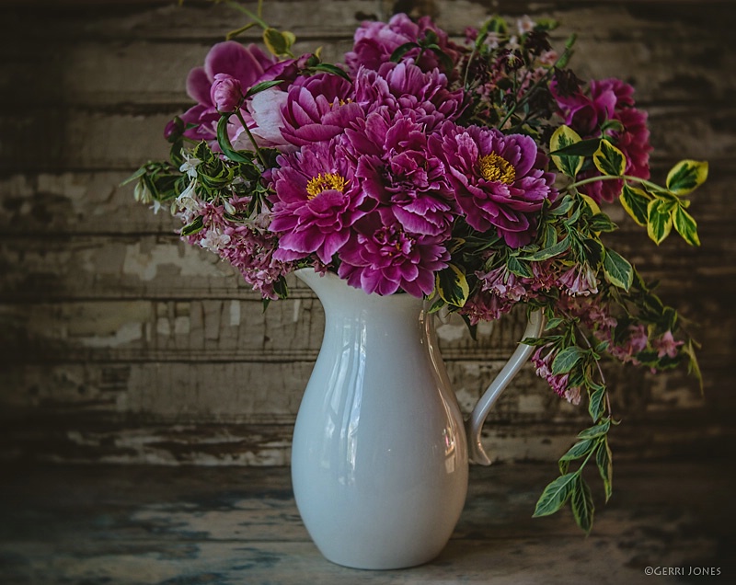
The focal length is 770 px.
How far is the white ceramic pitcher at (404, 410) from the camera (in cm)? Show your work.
Edge pixels: (403, 294), (403, 568)
Real span ≈ 28.1 cm
Span in the image = 568 - 294 = 274 px
Distance from the camera = focal length × real span / span in the image = 770 × 28.1 / 274 = 79.0 cm
